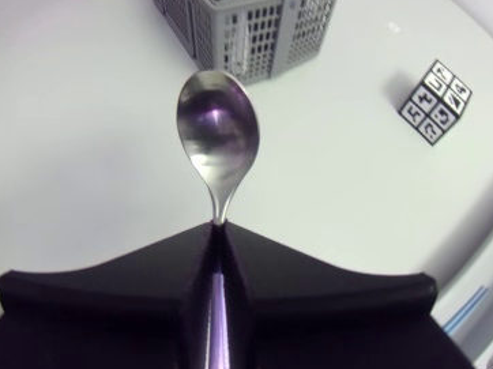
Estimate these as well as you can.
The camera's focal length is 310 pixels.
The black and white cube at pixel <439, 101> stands 0.060 m high.
